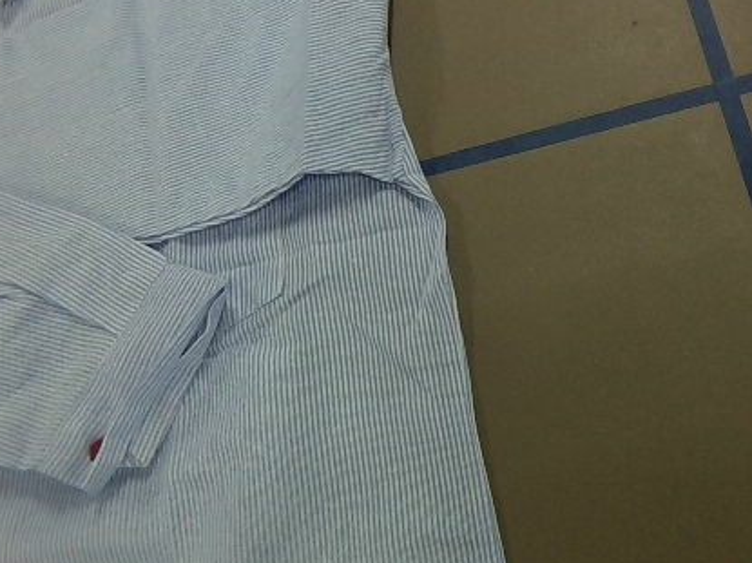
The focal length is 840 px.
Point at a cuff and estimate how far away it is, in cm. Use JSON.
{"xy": [183, 343], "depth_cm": 39.7}
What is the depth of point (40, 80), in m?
0.49
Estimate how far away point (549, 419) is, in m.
0.37
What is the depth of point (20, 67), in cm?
50.0
